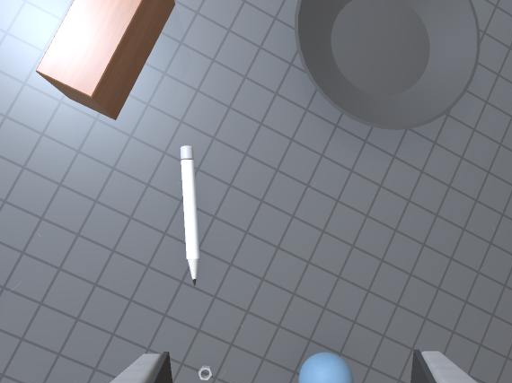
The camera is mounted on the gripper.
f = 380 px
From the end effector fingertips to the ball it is nineteen centimetres.
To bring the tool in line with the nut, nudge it left.
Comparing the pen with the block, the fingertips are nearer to the pen.
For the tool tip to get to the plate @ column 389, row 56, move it nine centimetres to the right, eleven centimetres up and twenty-seven centimetres forward.
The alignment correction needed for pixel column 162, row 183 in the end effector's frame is ten centimetres to the left and one centimetre up.
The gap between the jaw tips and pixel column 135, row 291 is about twenty-three centimetres.
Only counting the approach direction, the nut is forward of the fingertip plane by sixteen centimetres.
